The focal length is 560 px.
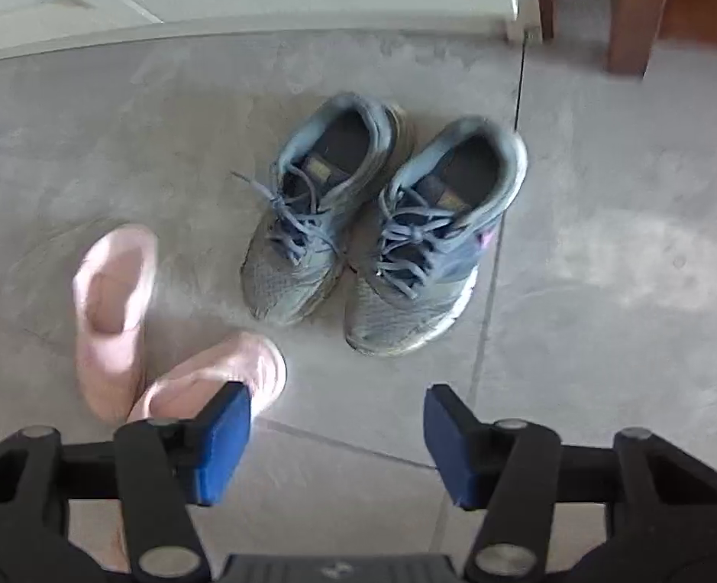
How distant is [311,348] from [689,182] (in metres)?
0.422

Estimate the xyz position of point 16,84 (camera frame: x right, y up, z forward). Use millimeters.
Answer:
(-583, 348, 805)

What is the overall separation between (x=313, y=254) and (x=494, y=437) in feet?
1.495

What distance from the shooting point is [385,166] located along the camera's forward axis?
0.544m

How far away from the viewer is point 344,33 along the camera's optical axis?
611mm

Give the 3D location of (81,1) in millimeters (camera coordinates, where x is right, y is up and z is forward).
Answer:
(-303, 315, 515)

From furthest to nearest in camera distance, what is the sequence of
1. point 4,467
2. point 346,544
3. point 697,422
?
point 346,544, point 697,422, point 4,467

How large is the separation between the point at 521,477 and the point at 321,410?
525 mm

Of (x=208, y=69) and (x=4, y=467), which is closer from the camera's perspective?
(x=4, y=467)

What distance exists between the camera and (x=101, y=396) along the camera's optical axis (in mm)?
636

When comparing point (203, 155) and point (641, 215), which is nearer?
point (641, 215)

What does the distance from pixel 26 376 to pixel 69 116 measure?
391 millimetres

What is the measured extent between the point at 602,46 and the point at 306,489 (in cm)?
56.2

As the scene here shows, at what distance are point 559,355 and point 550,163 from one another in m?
0.186

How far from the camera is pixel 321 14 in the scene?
1.708ft

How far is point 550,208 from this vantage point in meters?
0.530

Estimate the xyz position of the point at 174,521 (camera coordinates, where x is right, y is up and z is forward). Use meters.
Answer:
(-0.023, -0.029, 0.065)

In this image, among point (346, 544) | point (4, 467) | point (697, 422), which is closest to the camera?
point (4, 467)

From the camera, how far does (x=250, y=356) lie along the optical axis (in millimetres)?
587

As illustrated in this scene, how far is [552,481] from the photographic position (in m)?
0.076

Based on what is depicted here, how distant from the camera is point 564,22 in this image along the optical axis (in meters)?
0.530

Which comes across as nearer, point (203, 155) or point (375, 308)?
point (375, 308)

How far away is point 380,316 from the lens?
1.728 ft
